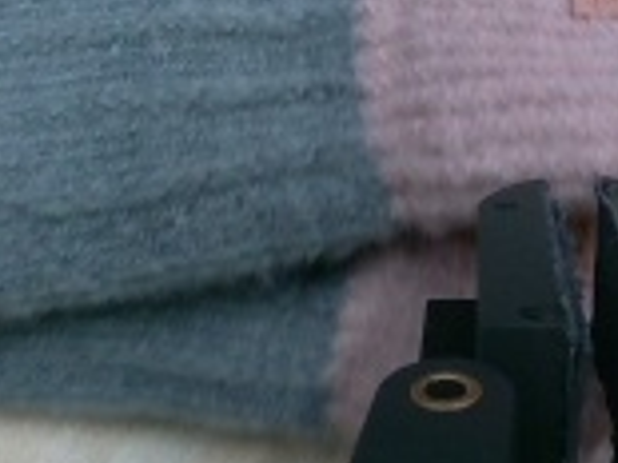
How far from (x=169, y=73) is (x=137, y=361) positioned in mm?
38

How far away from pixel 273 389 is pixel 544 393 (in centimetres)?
4.2

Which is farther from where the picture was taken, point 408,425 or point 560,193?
point 560,193

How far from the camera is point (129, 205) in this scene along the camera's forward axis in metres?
0.111

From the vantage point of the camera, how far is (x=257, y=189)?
109 millimetres

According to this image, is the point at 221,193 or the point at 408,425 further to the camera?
the point at 221,193

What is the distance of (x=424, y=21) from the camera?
10.3 centimetres

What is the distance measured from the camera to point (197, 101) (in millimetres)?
117

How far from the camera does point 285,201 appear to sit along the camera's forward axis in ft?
0.352

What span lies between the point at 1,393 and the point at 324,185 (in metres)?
0.047

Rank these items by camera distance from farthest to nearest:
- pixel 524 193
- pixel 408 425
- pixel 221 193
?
pixel 221 193 → pixel 524 193 → pixel 408 425

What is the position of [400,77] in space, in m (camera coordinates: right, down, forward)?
(0.011, -0.018, 0.102)

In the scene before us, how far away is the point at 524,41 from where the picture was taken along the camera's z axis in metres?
0.100

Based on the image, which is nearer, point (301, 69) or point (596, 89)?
point (596, 89)

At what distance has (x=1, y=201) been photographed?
0.117 meters

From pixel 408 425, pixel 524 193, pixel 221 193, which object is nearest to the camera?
pixel 408 425

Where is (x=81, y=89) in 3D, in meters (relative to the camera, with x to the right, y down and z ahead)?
(-0.029, -0.019, 0.123)

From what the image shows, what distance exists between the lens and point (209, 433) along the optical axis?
0.113 meters

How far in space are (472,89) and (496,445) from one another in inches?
1.92

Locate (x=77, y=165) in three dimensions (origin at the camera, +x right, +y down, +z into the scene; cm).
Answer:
(-2.8, -0.8, 11.6)

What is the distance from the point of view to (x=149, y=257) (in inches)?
4.30
